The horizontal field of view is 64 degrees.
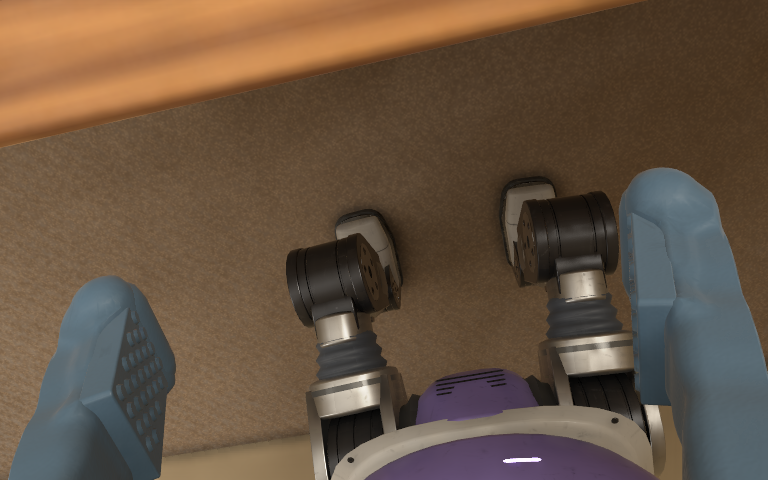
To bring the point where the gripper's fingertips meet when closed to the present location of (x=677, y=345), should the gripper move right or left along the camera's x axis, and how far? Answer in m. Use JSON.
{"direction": "right", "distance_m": 0.042}

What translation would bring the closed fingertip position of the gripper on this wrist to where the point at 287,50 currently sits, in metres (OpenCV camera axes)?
(-0.055, -0.117, 0.217)

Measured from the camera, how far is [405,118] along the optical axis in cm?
114.0

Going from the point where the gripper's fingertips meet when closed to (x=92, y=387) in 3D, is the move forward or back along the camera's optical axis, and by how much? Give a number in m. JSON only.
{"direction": "back", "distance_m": 0.031}

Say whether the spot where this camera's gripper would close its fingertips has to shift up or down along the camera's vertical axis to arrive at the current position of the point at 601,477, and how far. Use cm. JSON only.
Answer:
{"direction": "down", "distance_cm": 17.8}

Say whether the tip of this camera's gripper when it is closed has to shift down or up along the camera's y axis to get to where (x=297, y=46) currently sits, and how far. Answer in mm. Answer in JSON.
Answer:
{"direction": "up", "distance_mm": 119}

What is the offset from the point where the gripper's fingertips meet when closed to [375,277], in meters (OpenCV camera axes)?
(-0.013, 0.050, 0.828)

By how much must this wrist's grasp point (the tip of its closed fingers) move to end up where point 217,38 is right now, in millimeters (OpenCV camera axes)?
(-94, -123, 214)

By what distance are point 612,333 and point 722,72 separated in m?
0.59

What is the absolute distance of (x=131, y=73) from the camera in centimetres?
36.0

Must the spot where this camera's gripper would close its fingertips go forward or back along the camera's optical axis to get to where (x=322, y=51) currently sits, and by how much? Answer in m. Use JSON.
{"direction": "forward", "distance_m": 0.217}

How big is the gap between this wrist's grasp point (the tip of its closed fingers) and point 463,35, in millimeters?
252

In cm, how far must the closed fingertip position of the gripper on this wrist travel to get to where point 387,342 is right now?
127.2

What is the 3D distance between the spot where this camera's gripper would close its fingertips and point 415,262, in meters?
1.15

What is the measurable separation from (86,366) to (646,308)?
96 mm

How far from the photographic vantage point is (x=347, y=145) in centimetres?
116.7

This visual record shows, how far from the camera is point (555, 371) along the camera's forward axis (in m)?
0.81

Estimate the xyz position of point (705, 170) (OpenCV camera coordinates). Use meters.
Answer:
(0.617, -0.133, 1.179)

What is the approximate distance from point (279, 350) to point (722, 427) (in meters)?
1.38

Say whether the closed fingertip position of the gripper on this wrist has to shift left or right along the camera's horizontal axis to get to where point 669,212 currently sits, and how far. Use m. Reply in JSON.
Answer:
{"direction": "right", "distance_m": 0.052}
